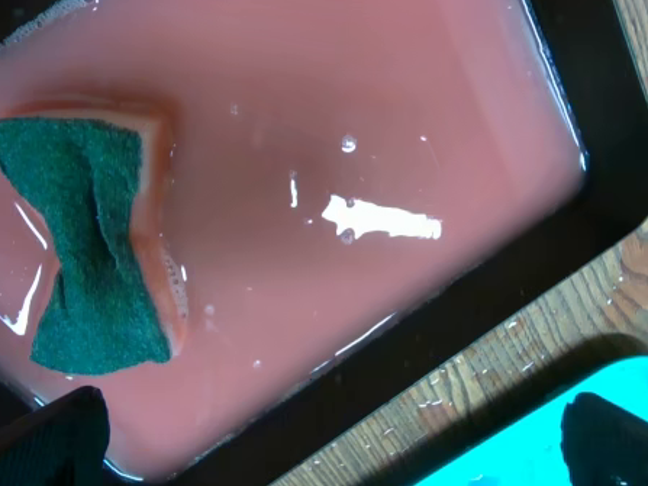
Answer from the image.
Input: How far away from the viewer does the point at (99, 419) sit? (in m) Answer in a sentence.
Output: The z-distance from the camera to the point at (99, 419) is 0.094m.
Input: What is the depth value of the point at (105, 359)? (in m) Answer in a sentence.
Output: By my estimate, the point at (105, 359) is 0.168m from the camera.
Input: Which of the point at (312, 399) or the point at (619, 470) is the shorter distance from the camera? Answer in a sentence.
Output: Between the point at (312, 399) and the point at (619, 470), the lens is nearest to the point at (619, 470).
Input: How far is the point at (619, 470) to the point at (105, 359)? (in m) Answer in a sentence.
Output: The point at (619, 470) and the point at (105, 359) are 0.157m apart.
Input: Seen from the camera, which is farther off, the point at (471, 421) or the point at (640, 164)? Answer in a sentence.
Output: As for the point at (471, 421) and the point at (640, 164), the farther away is the point at (471, 421).
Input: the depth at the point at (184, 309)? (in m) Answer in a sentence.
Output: The point at (184, 309) lies at roughly 0.196m from the camera.
